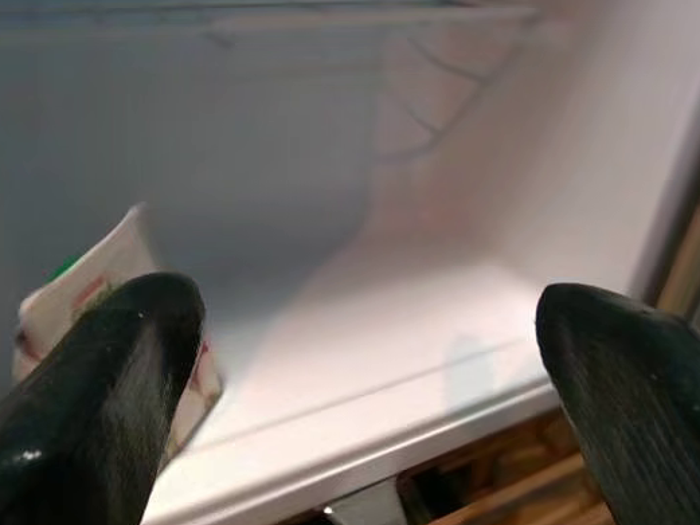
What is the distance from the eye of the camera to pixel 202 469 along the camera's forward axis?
0.897 feet

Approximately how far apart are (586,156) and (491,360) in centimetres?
14.0

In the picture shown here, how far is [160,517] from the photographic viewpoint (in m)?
0.251

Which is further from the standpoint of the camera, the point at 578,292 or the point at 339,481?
the point at 339,481

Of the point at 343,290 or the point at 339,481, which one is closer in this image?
the point at 339,481

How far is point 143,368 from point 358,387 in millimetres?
259

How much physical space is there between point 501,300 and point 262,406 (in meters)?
0.184

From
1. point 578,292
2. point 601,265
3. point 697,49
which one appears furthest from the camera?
point 601,265

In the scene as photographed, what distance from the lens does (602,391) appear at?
0.082m

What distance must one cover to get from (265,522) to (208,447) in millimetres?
47

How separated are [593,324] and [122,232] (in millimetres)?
213

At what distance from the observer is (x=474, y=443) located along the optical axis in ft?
1.057

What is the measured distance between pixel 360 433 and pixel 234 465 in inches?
2.69

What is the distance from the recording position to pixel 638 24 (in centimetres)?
29.1

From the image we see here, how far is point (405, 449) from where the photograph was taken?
29.7 centimetres

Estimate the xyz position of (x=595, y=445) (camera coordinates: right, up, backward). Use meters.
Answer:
(0.037, -0.027, -0.083)

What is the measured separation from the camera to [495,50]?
1.220 ft

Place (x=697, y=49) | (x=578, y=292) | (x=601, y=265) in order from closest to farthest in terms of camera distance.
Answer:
1. (x=578, y=292)
2. (x=697, y=49)
3. (x=601, y=265)

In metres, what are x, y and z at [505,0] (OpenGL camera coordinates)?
(0.104, 0.175, -0.361)

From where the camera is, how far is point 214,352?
34.0 centimetres

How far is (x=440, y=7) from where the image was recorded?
0.366 meters

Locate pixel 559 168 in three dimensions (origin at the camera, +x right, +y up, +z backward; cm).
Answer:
(13.8, 6.2, -36.2)

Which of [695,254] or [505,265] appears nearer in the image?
[695,254]
